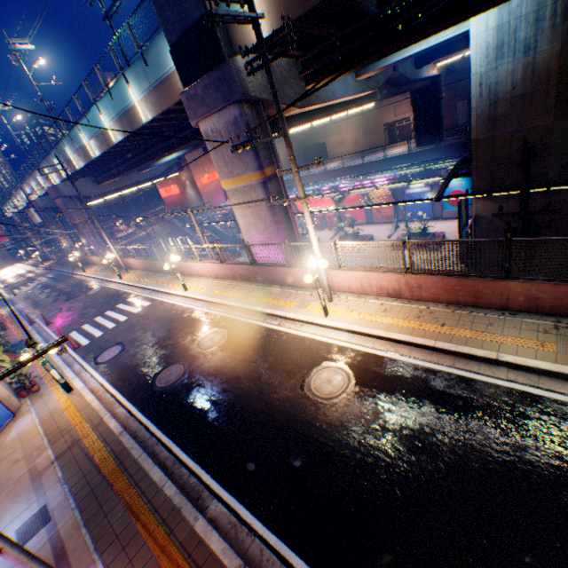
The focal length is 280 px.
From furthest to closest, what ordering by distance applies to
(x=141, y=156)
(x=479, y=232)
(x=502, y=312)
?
(x=141, y=156) → (x=479, y=232) → (x=502, y=312)

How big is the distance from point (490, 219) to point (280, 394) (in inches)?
648

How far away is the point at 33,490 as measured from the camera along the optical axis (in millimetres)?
7598

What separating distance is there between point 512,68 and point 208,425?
64.0ft

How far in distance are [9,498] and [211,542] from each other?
6494 millimetres

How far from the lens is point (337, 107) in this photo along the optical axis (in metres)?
18.5

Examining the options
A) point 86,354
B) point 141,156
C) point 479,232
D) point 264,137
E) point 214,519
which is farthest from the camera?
point 141,156

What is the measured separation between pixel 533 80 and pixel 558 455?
16.0 m

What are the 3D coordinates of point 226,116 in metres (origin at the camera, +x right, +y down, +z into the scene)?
(-2.50, -7.31, 12.41)

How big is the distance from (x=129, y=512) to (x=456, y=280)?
1022cm

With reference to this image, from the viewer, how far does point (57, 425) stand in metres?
9.66

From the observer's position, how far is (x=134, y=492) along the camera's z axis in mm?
6664

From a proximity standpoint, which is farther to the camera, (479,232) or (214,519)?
(479,232)

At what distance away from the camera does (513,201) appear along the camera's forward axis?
1564 centimetres

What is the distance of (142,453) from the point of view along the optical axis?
24.9 ft

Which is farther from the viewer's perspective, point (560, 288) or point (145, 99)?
point (145, 99)

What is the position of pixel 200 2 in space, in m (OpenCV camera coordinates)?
(-3.10, -10.43, 10.51)

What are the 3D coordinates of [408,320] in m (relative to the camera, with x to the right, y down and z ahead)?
(3.92, 1.16, 8.93)

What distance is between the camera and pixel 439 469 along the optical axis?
17.7ft

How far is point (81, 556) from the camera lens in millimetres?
5793

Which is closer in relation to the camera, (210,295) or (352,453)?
(352,453)

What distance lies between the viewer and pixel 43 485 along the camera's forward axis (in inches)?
301

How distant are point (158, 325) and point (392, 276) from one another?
1153 centimetres
